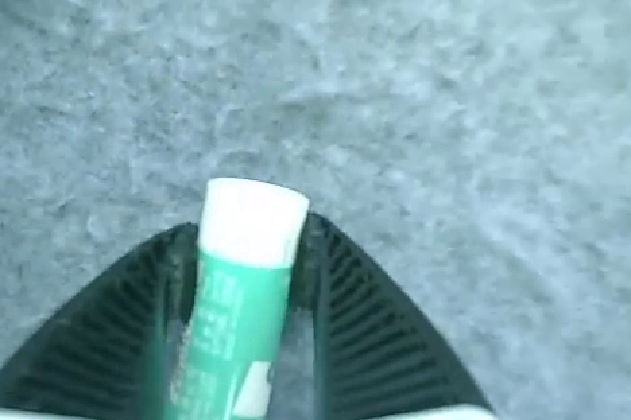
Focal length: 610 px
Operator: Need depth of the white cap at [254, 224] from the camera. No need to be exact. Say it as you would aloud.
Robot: twelve centimetres
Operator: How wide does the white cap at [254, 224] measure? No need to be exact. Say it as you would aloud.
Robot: two centimetres
